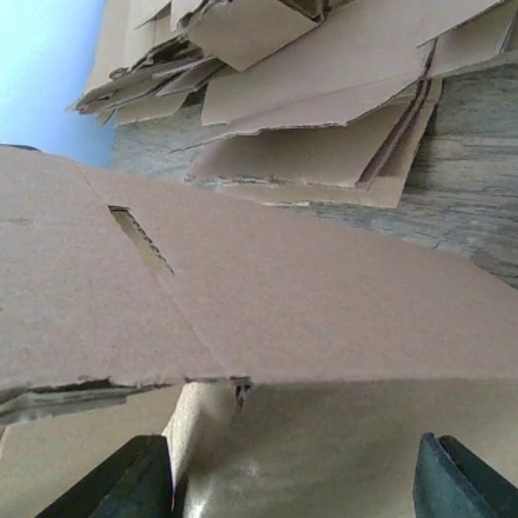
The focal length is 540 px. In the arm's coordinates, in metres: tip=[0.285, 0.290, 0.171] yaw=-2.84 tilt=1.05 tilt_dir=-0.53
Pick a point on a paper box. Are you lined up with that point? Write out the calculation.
Paper box: pixel (49, 310)
Where the gripper would land, going straight down: (293, 466)
Error right in the picture ≈ -0.002 m
Error up in the picture ≈ 0.024 m
Picture right, in the arm's axes = (cos(yaw), sin(yaw)) = (cos(-2.84), sin(-2.84)) = (-0.955, -0.297)
Picture up, in the arm's axes = (-sin(yaw), cos(yaw)) = (0.297, -0.955)
Move = error right × picture right + error up × picture up = -0.002 × (-0.955, -0.297) + 0.024 × (0.297, -0.955) = (0.009, -0.022) m
Goal = tip + move = (0.285, 0.290) + (0.009, -0.022) = (0.294, 0.268) m
Distance to move = √(0.009² + (-0.022)²) = 0.024 m
Lined up (within 0.02 m)? 0.024 ≥ 0.02, so no
